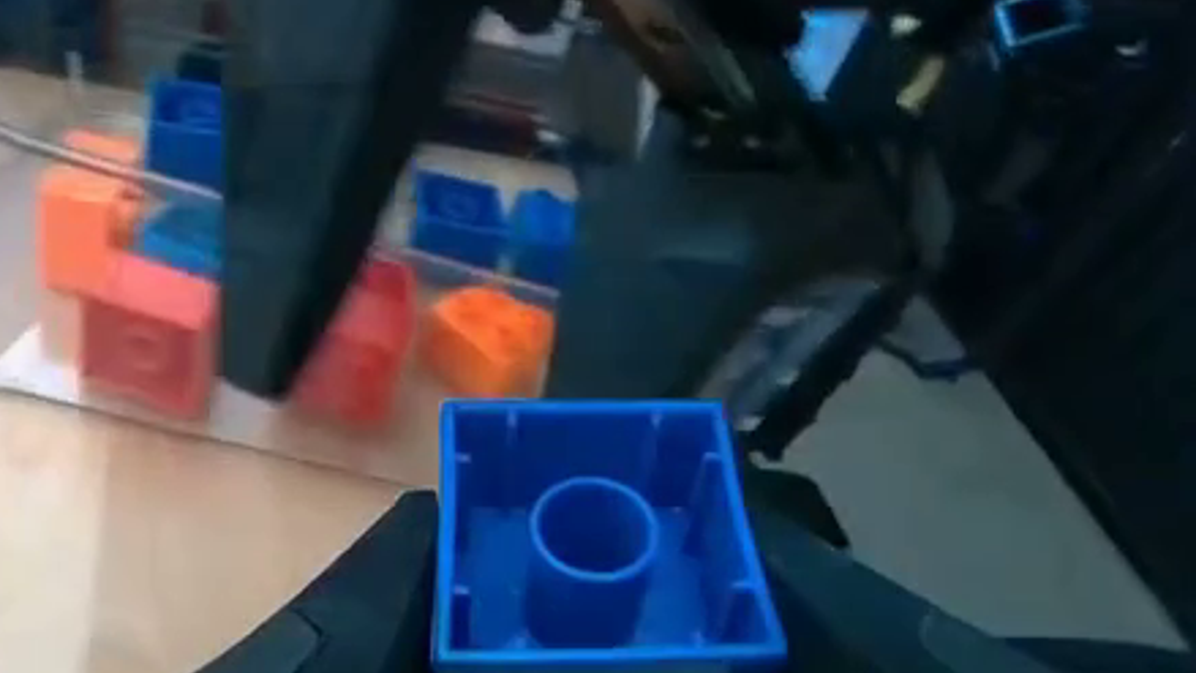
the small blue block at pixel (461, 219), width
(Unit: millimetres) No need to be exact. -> 31 mm
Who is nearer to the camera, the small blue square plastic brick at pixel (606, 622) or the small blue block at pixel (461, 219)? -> The small blue square plastic brick
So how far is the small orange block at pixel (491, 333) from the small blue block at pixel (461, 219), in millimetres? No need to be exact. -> 55 mm
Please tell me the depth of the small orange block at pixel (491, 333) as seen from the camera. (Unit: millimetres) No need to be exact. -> 276 mm
